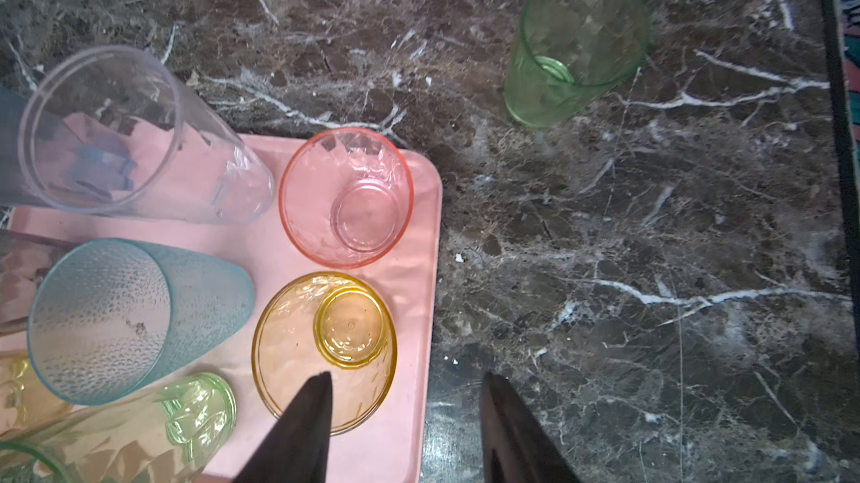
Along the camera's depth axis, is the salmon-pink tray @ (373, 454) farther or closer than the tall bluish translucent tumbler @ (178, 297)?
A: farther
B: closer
A: farther
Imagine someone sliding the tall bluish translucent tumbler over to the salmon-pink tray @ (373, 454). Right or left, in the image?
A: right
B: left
A: right
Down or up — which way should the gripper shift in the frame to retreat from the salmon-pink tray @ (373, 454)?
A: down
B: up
B: up
